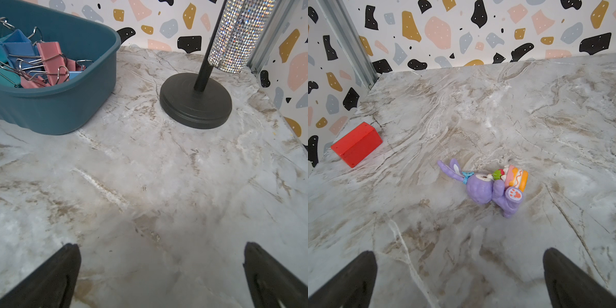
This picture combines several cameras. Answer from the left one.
depth reading for the clips located at (26, 61) ... 9.3 inches.
nearer item, the box located at (38, 107) vs point (188, 153) ... The box located at (38, 107).
farther from viewpoint point (74, 230) vs point (67, 140) ... Point (67, 140).
nearer of point (140, 153) and point (259, 238) ... Point (259, 238).
